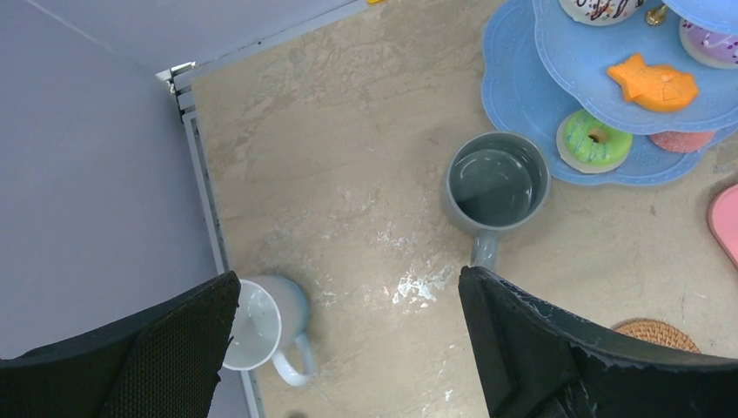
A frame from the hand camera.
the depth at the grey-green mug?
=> 0.407 meters
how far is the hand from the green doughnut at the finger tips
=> 0.323 meters
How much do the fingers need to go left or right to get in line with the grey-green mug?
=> right: 0.143 meters
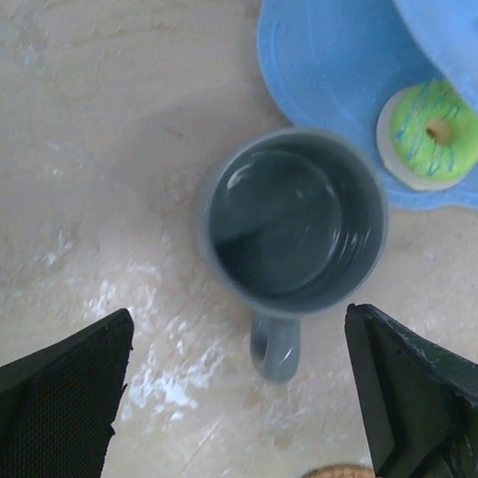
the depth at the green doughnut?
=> 0.258 meters
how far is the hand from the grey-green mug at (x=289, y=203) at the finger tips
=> 0.143 meters
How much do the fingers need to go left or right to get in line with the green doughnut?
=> right: 0.106 meters
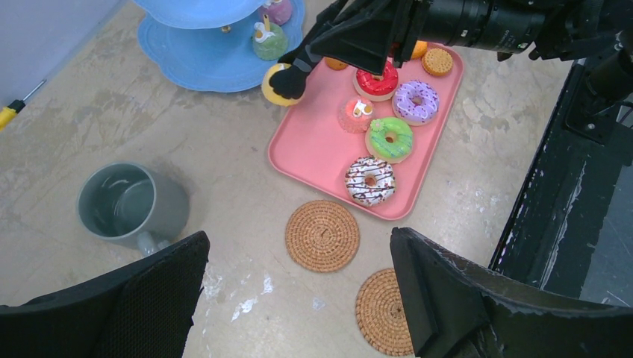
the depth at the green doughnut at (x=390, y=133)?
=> 0.458 meters
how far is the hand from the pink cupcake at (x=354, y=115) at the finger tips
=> 0.337 meters
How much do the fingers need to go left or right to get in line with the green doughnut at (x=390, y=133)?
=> right: 0.106 meters
